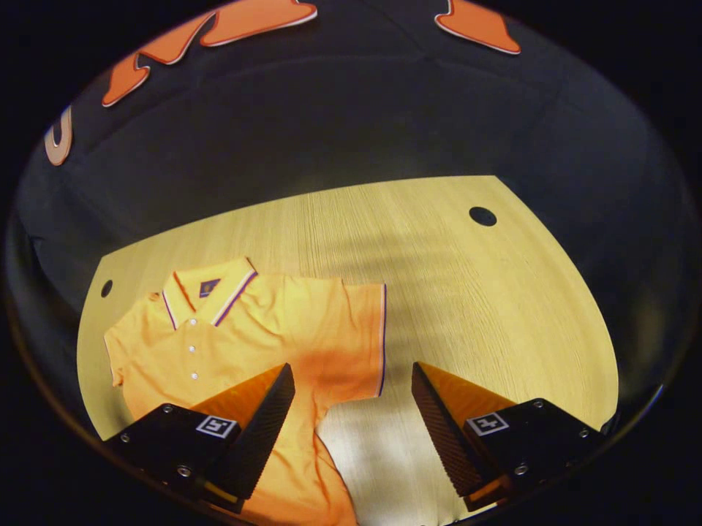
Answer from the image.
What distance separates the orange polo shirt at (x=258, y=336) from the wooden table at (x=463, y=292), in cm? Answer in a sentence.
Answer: Between the orange polo shirt at (x=258, y=336) and the wooden table at (x=463, y=292), the distance is 25.3 centimeters.
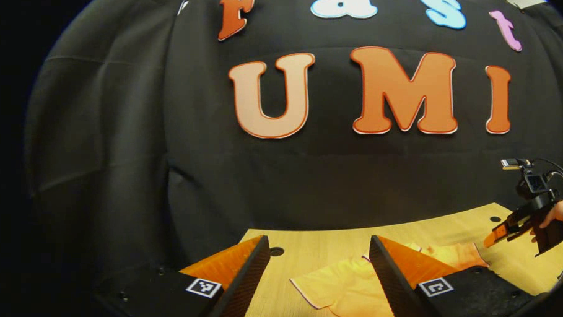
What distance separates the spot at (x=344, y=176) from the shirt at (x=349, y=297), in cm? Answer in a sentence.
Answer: Between the spot at (x=344, y=176) and the shirt at (x=349, y=297), the distance is 43.2 centimeters.
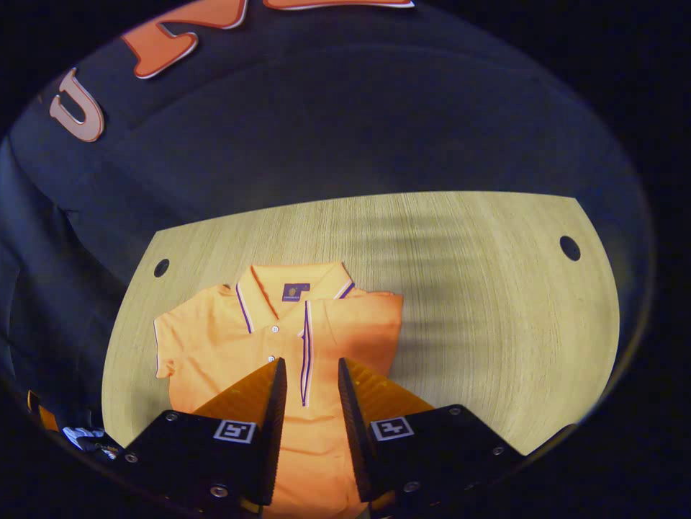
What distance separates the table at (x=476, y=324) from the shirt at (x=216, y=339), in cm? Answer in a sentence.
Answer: Between the table at (x=476, y=324) and the shirt at (x=216, y=339), the distance is 33.5 centimeters.
